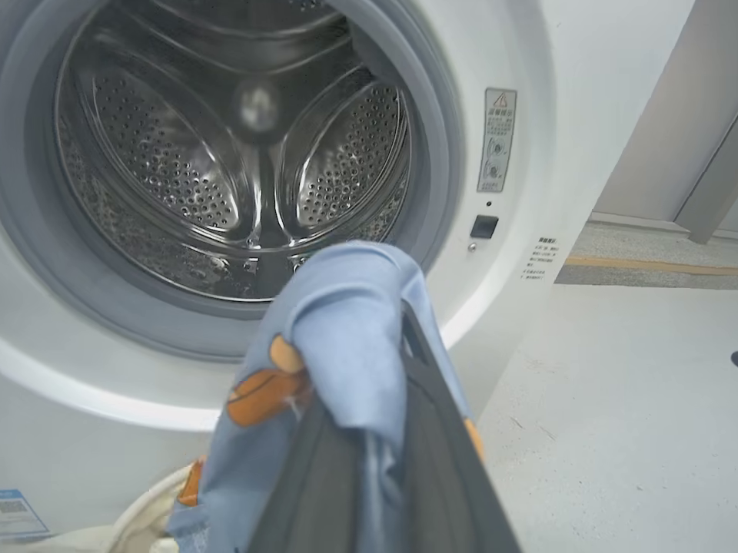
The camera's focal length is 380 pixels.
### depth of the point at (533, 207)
0.327 m.

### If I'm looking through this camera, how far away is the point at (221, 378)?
0.395 m.

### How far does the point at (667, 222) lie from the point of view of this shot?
1.705 m.

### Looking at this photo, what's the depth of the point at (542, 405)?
0.815 m.

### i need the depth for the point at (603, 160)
0.308 m.

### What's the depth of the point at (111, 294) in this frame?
0.333 m.

